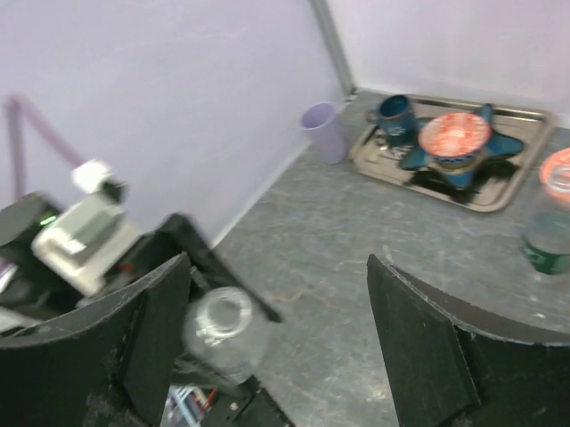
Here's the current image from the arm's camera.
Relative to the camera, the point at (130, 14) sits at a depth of 61.3 centimetres.
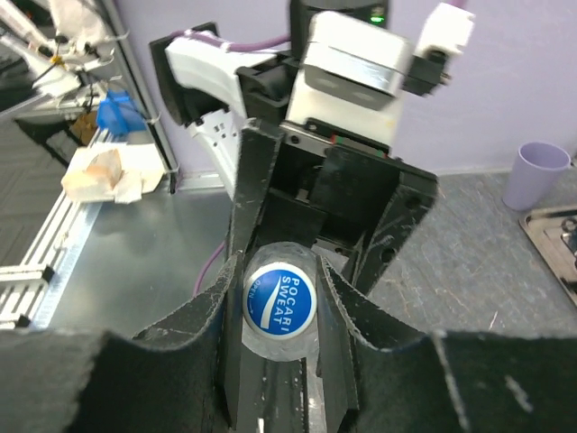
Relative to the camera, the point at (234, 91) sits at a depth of 35.4 centimetres.
